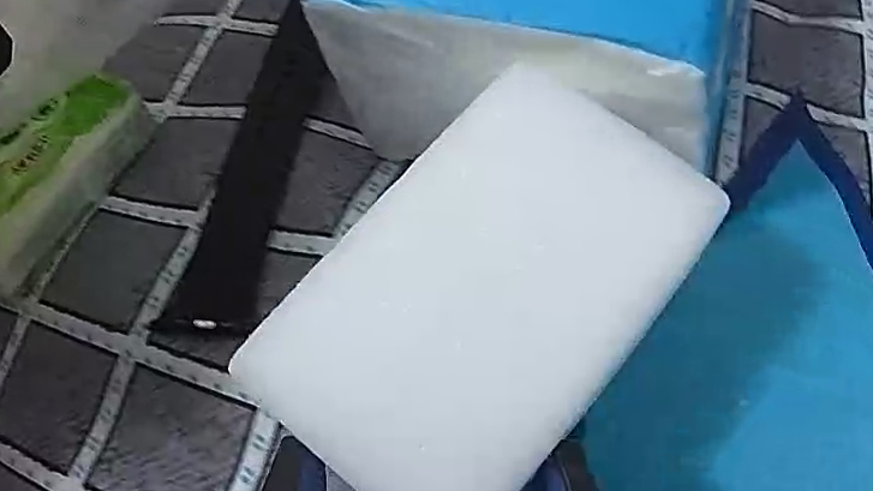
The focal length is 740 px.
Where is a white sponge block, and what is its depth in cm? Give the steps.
Pixel: (465, 324)
Edges: (374, 207), (599, 390)
Apparent size = √((599 - 374)² + (390 - 207)²) = 290 px
Physical size ≈ 4.7 cm
Distance from the camera = focal length × physical size / apparent size = 740 × 4.7 / 290 = 12.0 cm
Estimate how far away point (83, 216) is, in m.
0.202
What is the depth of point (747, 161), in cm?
17.6
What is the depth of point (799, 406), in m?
0.136
